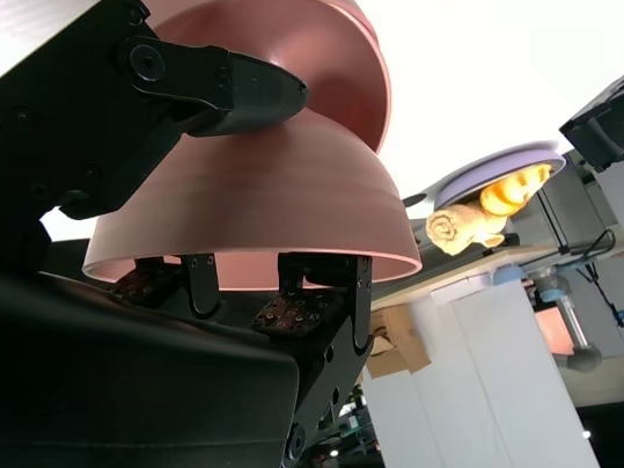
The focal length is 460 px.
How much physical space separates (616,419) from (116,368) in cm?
463.8

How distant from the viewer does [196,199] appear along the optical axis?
0.380 ft

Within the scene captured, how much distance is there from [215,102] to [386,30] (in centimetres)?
23.7

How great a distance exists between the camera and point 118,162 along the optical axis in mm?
78

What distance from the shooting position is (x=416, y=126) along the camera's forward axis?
1.484ft

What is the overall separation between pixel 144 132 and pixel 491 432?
2.214 m

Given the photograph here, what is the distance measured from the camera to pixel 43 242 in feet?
0.236

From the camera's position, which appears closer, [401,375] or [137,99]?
[137,99]

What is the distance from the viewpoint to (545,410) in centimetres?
181.7

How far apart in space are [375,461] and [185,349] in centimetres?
536.3

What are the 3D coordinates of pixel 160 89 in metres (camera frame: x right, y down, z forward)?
(-0.028, -0.026, 0.083)

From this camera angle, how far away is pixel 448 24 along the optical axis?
310 mm

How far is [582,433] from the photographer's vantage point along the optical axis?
5.687 ft

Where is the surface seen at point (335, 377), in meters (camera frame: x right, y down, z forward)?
(0.006, 0.037, 0.119)

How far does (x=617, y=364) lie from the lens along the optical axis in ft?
11.588

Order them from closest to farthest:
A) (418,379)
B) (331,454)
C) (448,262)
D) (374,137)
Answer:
(374,137) < (448,262) < (418,379) < (331,454)

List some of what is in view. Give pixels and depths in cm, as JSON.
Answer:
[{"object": "held bowl", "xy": [262, 221], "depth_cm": 11.2}]

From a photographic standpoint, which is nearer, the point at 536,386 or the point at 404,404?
the point at 536,386
